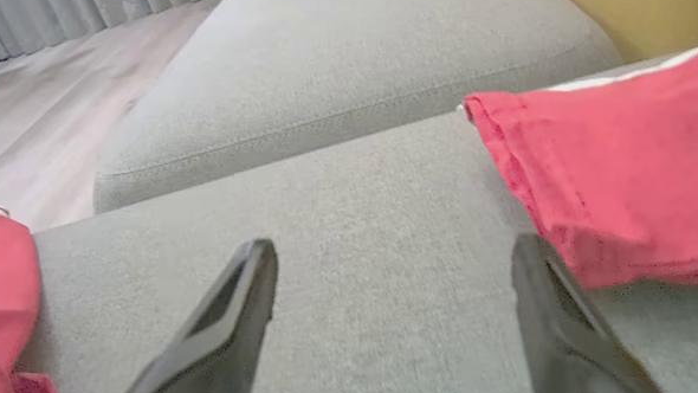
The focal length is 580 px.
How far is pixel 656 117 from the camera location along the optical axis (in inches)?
8.50

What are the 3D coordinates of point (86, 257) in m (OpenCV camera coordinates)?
(-0.149, 0.035, 0.341)

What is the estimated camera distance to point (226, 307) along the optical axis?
0.309 ft

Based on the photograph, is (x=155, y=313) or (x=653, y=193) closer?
(x=653, y=193)

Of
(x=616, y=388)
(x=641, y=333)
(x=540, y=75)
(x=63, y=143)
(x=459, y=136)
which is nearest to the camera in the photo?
(x=616, y=388)

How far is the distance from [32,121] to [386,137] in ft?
7.293

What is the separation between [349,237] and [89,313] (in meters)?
0.130

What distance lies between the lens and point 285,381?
20.7 cm

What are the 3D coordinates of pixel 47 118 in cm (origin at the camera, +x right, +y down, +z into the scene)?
(-108.6, -27.9, 217.8)

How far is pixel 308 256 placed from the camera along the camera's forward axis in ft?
0.885

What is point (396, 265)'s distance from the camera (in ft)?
0.802

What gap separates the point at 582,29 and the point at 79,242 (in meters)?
0.472

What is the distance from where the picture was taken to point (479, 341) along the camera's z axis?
0.197 meters

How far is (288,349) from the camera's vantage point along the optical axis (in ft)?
0.722

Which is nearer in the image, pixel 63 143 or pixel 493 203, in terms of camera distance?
pixel 493 203

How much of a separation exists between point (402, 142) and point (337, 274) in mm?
136

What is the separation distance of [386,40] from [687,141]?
0.431 meters

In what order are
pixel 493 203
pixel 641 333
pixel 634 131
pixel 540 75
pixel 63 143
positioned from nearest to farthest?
1. pixel 641 333
2. pixel 634 131
3. pixel 493 203
4. pixel 540 75
5. pixel 63 143

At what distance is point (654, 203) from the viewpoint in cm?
18.3

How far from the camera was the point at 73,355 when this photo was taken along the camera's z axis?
10.09 inches

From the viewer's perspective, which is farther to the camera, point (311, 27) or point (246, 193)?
point (311, 27)

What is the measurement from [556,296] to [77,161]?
1.791m

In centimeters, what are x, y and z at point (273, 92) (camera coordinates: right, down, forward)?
(-7.4, -10.3, 58.8)
